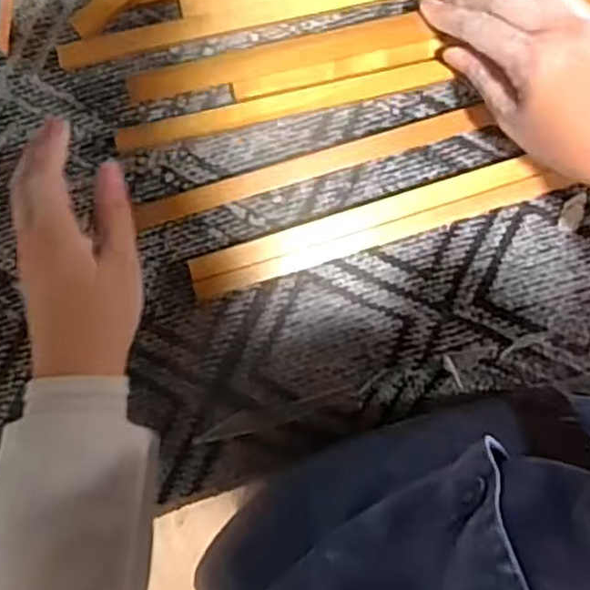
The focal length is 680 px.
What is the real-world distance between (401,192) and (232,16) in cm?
16.9

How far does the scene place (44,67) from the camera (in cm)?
43.3

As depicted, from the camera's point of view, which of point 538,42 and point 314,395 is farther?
point 314,395

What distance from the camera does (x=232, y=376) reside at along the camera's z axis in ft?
1.545

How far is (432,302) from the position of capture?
0.478 m

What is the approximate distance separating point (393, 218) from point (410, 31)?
128 mm

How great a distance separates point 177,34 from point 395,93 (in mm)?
158

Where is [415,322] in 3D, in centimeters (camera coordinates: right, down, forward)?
(7.8, 1.5, 47.3)

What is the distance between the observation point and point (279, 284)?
472 millimetres

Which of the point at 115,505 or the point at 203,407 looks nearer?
the point at 115,505

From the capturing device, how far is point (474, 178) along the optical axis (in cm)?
48.0

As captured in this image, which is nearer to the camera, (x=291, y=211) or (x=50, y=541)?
(x=50, y=541)

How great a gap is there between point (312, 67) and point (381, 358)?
7.87 inches

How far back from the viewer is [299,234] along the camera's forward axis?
0.464m

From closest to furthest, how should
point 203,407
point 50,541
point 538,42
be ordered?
point 50,541 → point 538,42 → point 203,407

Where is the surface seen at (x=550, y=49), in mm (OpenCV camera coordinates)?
(139, -137, 376)

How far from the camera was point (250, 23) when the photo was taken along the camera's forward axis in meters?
0.447

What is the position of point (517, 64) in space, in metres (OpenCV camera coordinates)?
(0.125, -0.132, 0.386)

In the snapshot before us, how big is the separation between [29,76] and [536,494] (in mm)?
383

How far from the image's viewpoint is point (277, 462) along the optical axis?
475 millimetres

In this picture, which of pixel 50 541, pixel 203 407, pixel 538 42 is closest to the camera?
pixel 50 541

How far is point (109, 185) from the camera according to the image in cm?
39.4

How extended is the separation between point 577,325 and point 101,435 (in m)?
0.315
